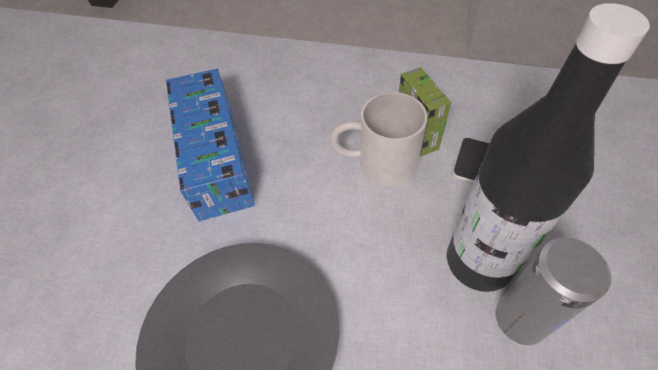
camera range to the box at 207,146 = 19.4 inches
the mug at 384,152 compared to the bottle at 542,156, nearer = the bottle
estimated depth of pixel 422,155 = 21.7 inches
